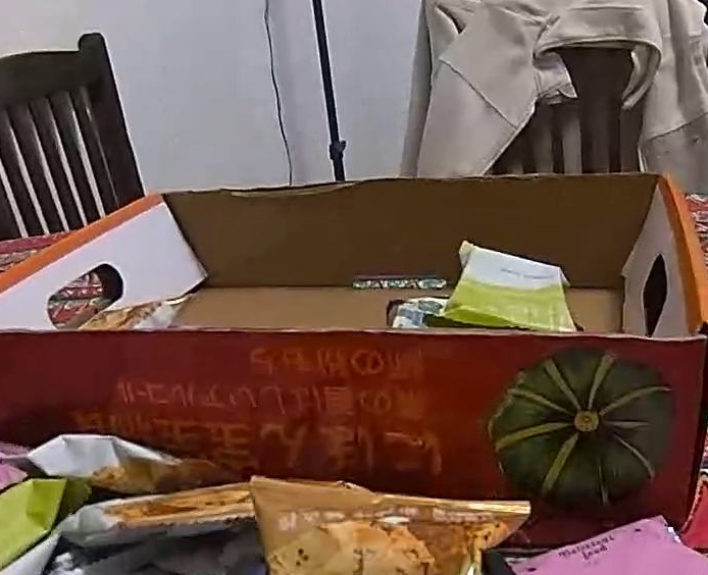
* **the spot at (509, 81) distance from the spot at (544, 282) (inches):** 39.0
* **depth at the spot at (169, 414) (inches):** 10.8
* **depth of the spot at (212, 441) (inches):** 10.8
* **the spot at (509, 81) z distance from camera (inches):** 48.2
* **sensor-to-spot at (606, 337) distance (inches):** 8.3
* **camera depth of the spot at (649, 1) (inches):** 44.4
